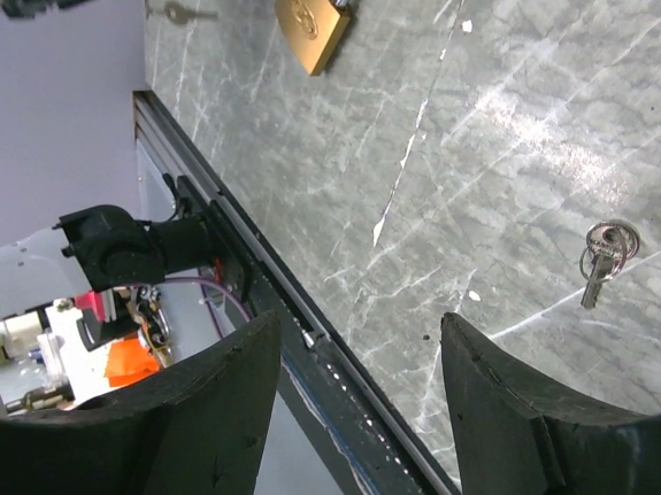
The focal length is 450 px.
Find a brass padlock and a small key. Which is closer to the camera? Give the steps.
Brass padlock: at (313, 17), depth ≈ 29.0 cm
Small key: at (604, 262), depth ≈ 19.9 cm
Compare the depths: 19.9 < 29.0
Closer to the camera: small key
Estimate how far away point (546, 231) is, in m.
0.217
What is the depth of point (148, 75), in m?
0.617
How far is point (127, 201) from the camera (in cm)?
78.1
